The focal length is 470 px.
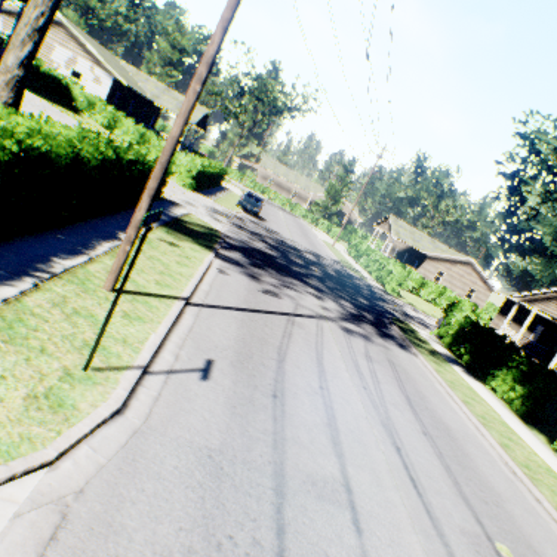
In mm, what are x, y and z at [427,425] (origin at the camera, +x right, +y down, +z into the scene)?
(3664, 3627, 10913)

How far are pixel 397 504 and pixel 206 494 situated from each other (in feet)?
10.5

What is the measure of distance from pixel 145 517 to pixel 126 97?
4991cm

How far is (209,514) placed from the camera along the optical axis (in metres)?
4.99

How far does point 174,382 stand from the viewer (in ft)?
24.6

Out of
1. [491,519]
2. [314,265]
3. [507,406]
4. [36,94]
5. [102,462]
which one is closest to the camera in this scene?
[102,462]

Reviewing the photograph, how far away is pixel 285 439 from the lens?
23.9ft

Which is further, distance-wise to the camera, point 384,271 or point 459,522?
point 384,271

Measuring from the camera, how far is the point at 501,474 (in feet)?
33.0

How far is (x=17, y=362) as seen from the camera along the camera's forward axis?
6084 millimetres

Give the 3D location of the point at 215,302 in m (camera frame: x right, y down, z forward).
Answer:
(-1.52, 0.69, 12.51)

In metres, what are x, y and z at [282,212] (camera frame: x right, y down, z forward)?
(1.03, -8.94, 68.46)

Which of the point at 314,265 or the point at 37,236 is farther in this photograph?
the point at 314,265

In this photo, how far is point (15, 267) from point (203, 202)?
23.6m

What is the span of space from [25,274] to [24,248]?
135 centimetres

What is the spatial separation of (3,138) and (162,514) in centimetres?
708

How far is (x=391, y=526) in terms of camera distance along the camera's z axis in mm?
6187

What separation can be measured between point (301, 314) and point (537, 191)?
26.9ft

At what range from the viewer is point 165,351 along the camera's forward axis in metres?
8.44

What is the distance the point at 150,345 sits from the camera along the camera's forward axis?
8115mm

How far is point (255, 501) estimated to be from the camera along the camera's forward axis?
18.1 ft

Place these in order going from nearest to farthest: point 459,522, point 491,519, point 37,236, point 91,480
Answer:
point 91,480
point 459,522
point 491,519
point 37,236

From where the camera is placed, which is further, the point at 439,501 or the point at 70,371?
the point at 439,501
